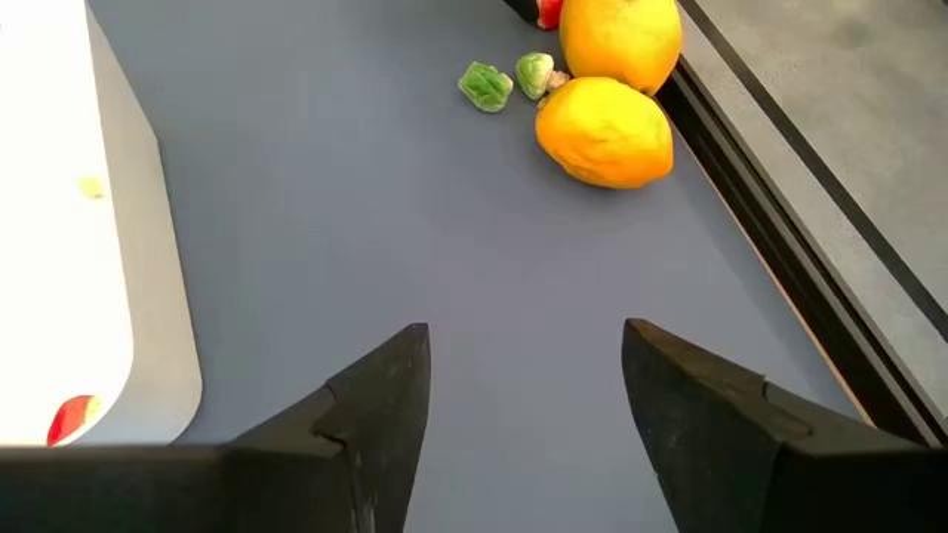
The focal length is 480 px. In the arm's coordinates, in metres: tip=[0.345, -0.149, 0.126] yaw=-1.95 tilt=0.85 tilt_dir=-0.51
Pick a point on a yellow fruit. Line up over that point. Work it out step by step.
Yellow fruit: pixel (603, 131)
Where the gripper would land: (456, 431)
Offset right in the picture ≈ 0.068 m
Offset up in the picture ≈ 0.141 m
Picture right, in the arm's axes = (cos(yaw), sin(yaw)) = (cos(-1.95), sin(-1.95)) = (-0.370, -0.929)
Picture up, in the arm's axes = (-sin(yaw), cos(yaw)) = (0.929, -0.370)
Move = offset right × picture right + offset up × picture up = 0.068 × (-0.370, -0.929) + 0.141 × (0.929, -0.370) = (0.106, -0.115) m
Goal = tip + move = (0.345, -0.149) + (0.106, -0.115) = (0.451, -0.264) m
Length of the move = √(0.106² + (-0.115)²) = 0.156 m
Lined up before the move (within 0.02 m)? 0.156 ≥ 0.02, so no
